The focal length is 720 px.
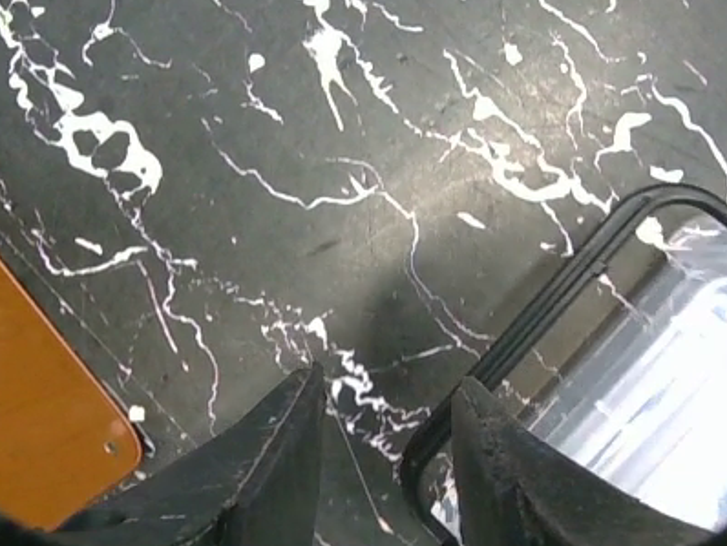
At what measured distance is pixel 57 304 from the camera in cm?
27.1

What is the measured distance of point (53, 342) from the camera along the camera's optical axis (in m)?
0.261

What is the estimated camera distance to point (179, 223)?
10.41 inches

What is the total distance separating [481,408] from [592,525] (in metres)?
0.048

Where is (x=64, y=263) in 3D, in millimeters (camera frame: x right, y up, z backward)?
(-110, 3, -270)

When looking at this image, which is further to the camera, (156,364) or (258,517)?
(156,364)

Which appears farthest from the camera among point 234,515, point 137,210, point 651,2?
point 137,210

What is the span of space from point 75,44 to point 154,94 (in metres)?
0.034

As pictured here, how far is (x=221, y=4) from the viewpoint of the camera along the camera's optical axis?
0.260 meters

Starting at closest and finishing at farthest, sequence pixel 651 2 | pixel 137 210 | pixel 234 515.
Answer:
1. pixel 234 515
2. pixel 651 2
3. pixel 137 210

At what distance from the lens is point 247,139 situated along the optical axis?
0.854ft

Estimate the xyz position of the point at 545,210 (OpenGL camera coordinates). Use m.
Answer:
(0.064, 0.022, -0.250)

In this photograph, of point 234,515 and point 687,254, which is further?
point 687,254

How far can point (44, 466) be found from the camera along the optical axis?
0.692 feet

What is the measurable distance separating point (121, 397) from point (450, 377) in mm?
122

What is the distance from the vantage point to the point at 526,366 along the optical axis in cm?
25.3

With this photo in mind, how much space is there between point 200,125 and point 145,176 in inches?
1.08

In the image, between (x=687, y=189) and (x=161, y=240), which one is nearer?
(x=687, y=189)

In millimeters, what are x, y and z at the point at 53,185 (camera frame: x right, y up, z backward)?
(-114, 32, -269)

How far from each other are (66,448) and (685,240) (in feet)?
0.711

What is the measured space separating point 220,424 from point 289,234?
7.5 centimetres

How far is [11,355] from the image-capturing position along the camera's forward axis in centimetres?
23.4

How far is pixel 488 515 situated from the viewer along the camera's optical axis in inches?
3.62
